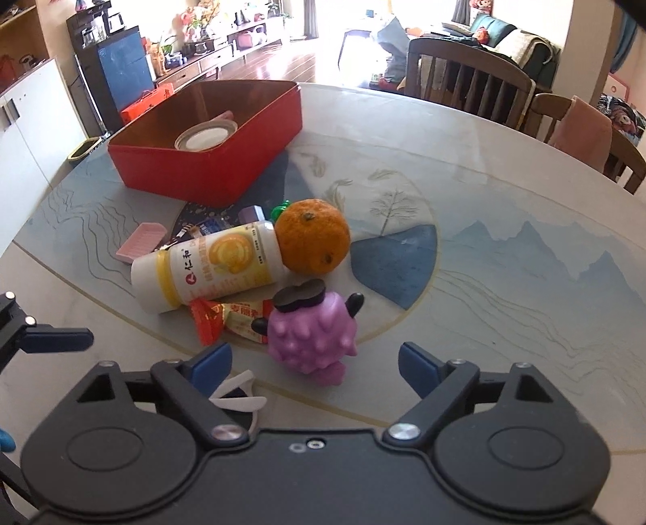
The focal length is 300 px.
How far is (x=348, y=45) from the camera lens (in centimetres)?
252.2

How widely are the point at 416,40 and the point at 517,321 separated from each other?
1023 millimetres

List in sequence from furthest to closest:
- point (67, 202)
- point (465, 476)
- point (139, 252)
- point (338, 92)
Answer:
point (338, 92) → point (67, 202) → point (139, 252) → point (465, 476)

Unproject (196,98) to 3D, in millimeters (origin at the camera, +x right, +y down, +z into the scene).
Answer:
(-181, -267, 368)

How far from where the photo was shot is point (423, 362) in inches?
4.26

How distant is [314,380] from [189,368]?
0.103 metres

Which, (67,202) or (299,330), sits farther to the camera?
(67,202)

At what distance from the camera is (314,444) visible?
0.179ft

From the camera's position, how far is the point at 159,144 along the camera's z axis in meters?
0.347

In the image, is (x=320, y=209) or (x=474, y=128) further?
(x=474, y=128)

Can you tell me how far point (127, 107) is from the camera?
5.327ft

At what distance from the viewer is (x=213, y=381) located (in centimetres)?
11.1

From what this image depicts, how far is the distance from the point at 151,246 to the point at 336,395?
194mm

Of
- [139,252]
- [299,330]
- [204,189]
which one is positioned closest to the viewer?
[299,330]

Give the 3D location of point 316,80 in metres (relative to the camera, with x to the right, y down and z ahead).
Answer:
(0.002, -1.801, 2.351)

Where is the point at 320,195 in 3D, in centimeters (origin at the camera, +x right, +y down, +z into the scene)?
(0.4, -7.6, 27.9)

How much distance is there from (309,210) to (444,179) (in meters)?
0.186

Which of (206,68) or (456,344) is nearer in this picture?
(456,344)

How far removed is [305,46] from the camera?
3280mm

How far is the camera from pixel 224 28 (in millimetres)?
2340

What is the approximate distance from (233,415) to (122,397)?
0.113 metres

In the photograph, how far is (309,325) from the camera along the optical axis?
6.10 inches

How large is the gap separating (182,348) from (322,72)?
123.48 inches
